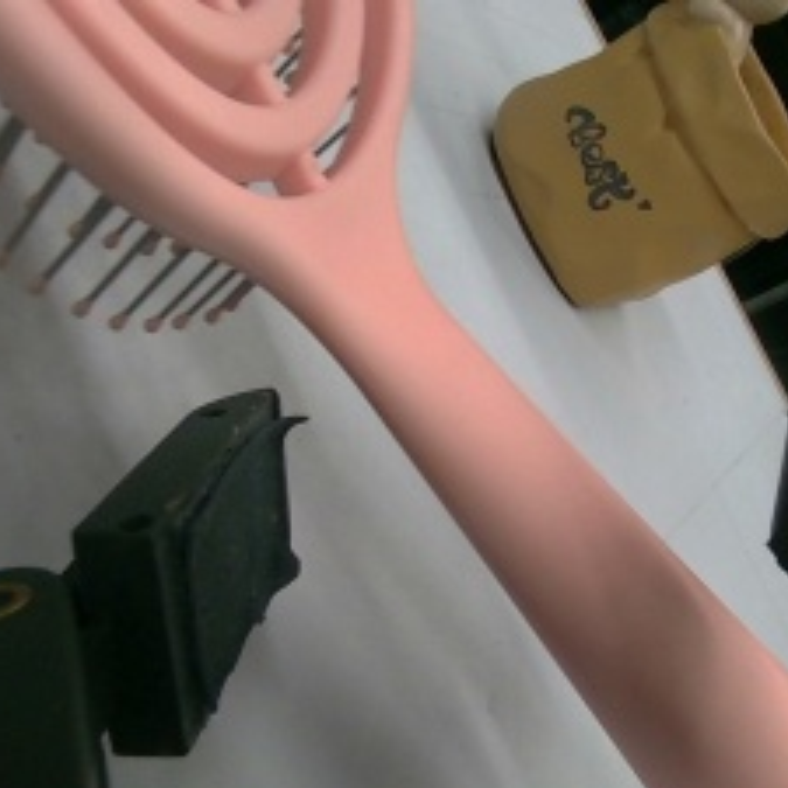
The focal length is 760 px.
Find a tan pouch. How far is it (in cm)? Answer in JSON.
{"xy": [656, 166], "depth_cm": 21.6}
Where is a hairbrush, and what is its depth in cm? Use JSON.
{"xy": [239, 148], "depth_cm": 7.5}
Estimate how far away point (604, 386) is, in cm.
24.2
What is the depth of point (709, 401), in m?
0.31
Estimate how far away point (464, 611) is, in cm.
15.3
